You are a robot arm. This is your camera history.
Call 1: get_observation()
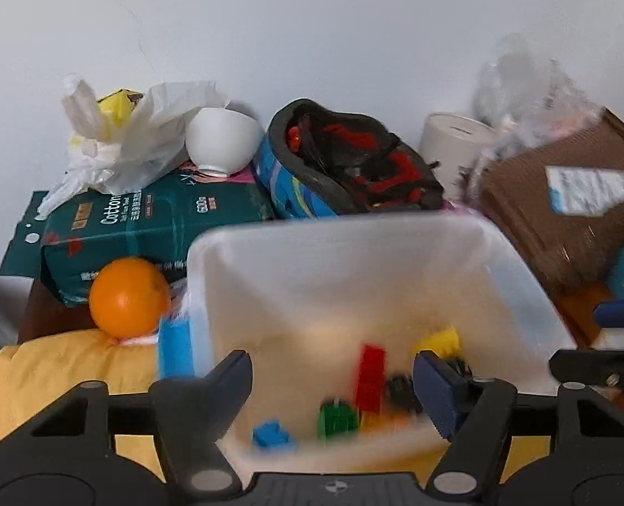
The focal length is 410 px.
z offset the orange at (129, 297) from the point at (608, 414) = 30.5 centimetres
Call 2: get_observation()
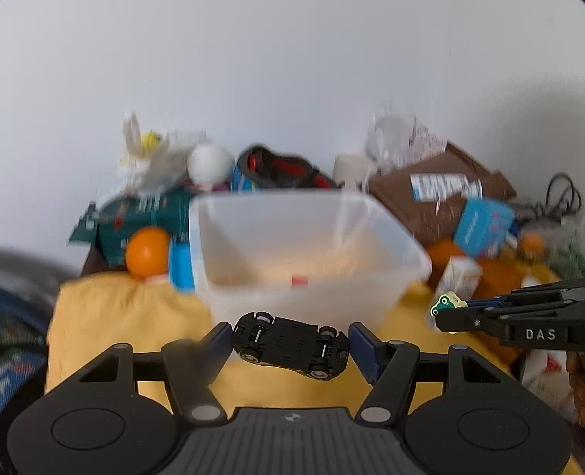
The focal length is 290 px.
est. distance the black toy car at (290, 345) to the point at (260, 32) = 62.3 centimetres
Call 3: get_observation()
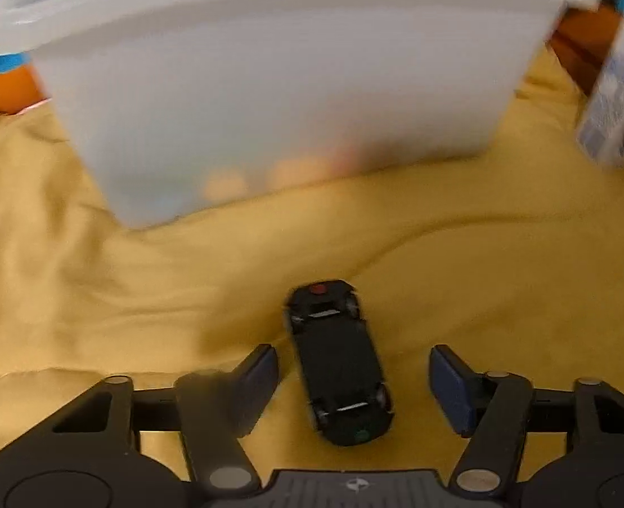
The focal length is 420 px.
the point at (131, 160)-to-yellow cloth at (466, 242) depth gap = 3.1 centimetres
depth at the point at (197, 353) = 16.2 centimetres
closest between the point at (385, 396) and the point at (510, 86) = the point at (385, 396)
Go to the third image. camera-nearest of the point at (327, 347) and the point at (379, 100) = the point at (327, 347)
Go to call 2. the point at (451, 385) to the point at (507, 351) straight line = 41.3 centimetres
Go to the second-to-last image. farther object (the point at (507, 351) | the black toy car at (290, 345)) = the point at (507, 351)
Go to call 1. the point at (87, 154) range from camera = 35.6 centimetres
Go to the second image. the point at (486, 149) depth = 78.5 centimetres
